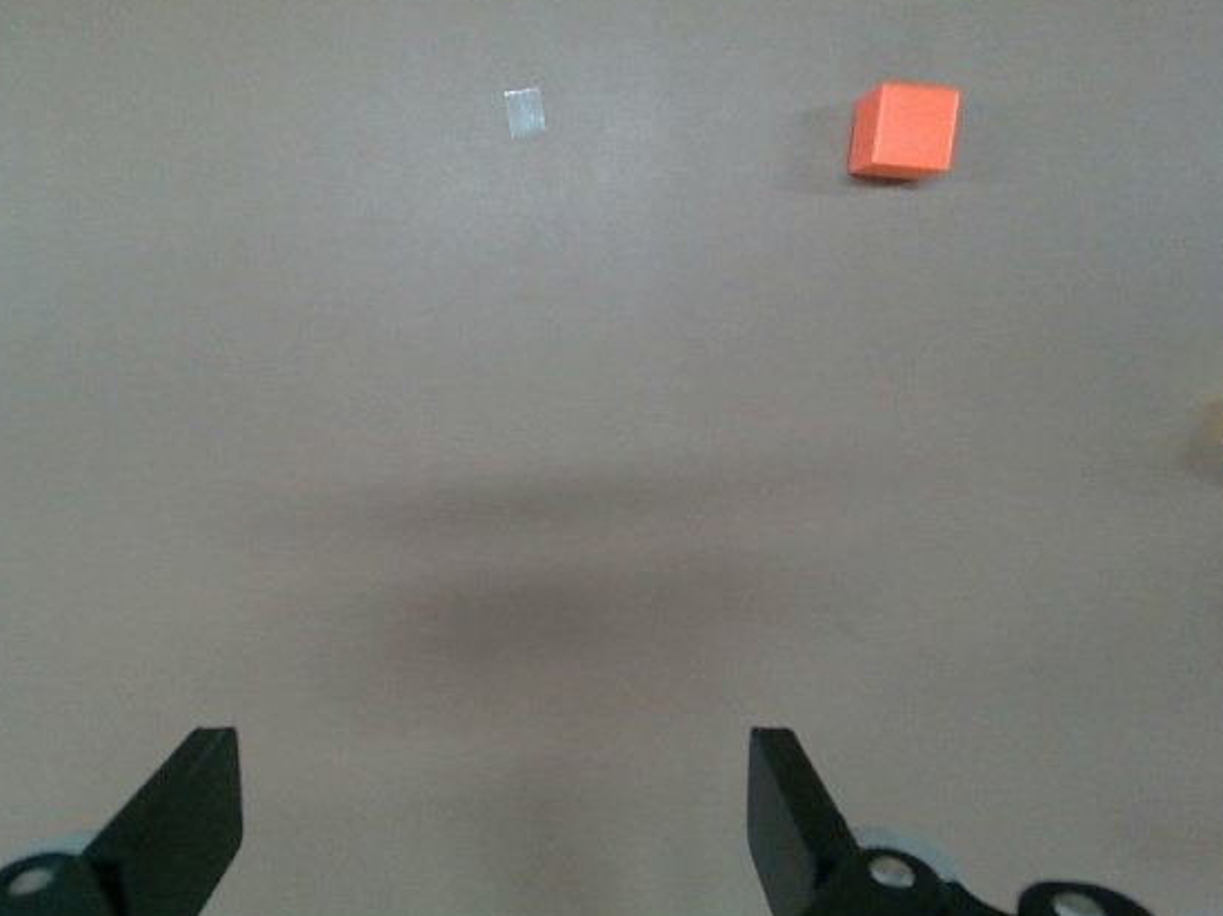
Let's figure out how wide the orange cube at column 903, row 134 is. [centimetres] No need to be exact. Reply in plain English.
Measured across, the orange cube at column 903, row 134 comes to 6 centimetres.

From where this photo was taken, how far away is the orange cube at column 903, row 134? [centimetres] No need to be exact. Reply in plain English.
Relative to the camera, the orange cube at column 903, row 134 sits at a depth of 53 centimetres.

